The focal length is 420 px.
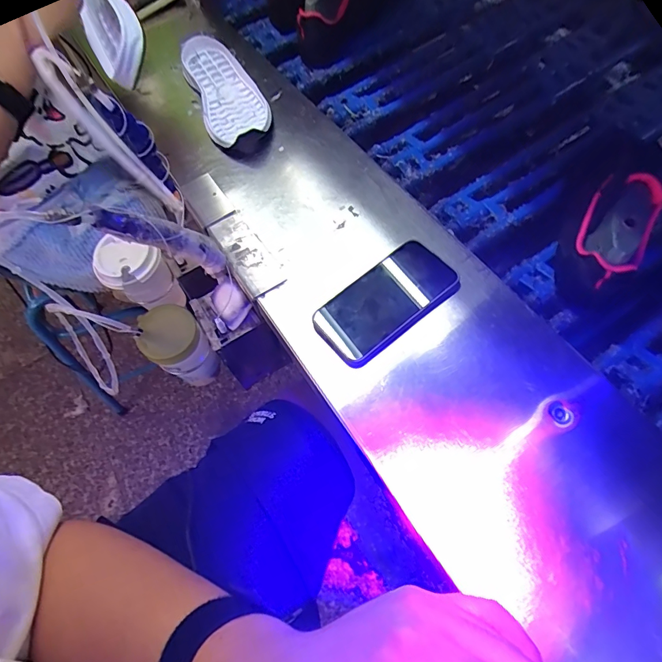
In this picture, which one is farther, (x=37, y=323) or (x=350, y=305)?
(x=37, y=323)

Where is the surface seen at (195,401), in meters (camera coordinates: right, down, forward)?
(-0.419, 0.216, 1.283)

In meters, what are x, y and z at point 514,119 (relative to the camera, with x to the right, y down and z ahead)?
(0.279, -0.324, 0.661)

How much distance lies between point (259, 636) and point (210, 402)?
1.123 m

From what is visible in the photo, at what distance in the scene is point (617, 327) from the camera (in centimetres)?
52.1

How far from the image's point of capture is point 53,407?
134.2 centimetres

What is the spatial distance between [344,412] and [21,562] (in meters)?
0.459

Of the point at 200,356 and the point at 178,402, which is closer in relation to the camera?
the point at 200,356

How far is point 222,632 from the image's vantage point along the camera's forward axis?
0.695ft

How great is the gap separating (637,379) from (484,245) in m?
0.233

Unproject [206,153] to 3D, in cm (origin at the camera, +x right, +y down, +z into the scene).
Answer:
(-18.4, -26.2, 62.4)

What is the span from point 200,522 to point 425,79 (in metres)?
0.778

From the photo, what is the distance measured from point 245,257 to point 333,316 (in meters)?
0.147

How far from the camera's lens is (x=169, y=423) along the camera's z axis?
1.253 metres

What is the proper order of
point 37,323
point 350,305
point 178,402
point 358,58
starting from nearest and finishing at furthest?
point 350,305
point 358,58
point 37,323
point 178,402

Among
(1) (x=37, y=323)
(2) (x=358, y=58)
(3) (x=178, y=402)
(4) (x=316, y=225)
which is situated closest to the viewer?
(4) (x=316, y=225)

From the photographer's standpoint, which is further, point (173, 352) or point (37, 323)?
point (37, 323)

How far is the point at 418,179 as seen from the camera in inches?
24.91

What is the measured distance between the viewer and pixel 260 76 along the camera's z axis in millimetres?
707

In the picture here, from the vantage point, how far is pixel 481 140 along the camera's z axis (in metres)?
0.653

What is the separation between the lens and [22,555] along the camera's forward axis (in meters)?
0.254

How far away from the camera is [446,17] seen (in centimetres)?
84.1

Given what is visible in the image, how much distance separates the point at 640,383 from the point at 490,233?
24.6 cm
